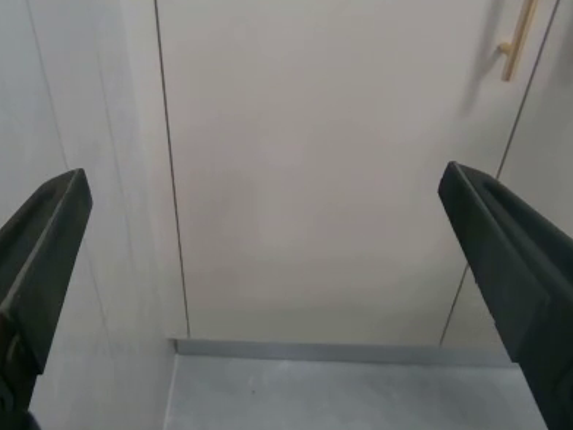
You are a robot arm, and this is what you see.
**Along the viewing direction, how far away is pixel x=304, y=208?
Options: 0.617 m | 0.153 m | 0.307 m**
0.617 m

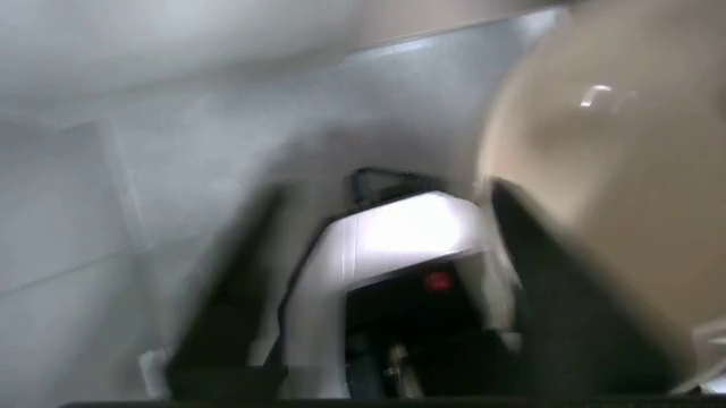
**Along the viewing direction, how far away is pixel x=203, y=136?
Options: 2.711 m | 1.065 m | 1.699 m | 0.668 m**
0.668 m

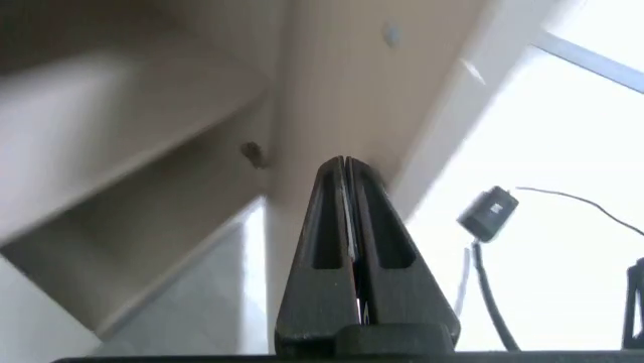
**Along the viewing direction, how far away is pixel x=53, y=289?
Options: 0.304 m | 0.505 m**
0.505 m

